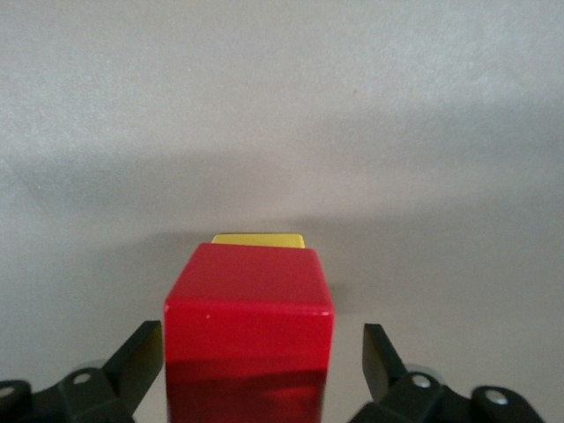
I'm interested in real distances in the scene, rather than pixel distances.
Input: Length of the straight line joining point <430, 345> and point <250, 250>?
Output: I get 0.15 m.
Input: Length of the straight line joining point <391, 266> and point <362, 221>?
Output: I get 0.04 m.
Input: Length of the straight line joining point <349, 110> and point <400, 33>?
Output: I get 0.05 m.
